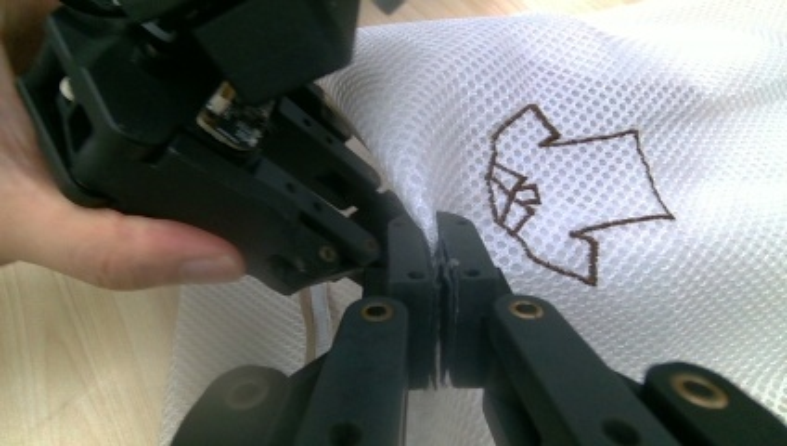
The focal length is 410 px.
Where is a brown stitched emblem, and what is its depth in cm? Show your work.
Position in the image: (572, 188)
Opposite edges: (515, 116), (609, 226)
Size in pixels = √((609 − 515)² + (226 − 116)²) = 145 px
Real size ≈ 5.2 cm
Distance = focal length × real size / size in pixels = 410 × 5.2 / 145 = 14.7 cm
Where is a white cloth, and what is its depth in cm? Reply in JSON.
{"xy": [585, 129], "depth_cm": 15.3}
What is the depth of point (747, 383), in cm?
15.6
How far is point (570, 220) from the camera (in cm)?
14.3
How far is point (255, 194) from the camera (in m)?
0.08
